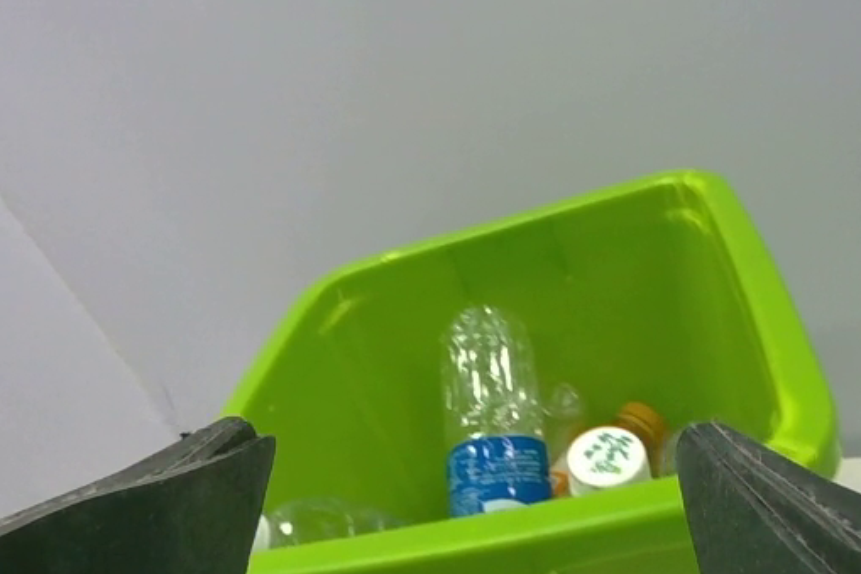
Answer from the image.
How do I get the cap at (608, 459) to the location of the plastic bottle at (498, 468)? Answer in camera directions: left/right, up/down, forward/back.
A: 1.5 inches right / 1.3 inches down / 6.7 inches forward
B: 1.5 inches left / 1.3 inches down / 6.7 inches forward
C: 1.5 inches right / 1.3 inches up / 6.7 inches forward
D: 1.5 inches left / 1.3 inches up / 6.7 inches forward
B: 1.5 inches left / 1.3 inches down / 6.7 inches forward

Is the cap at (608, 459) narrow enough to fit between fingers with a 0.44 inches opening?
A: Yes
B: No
B: No

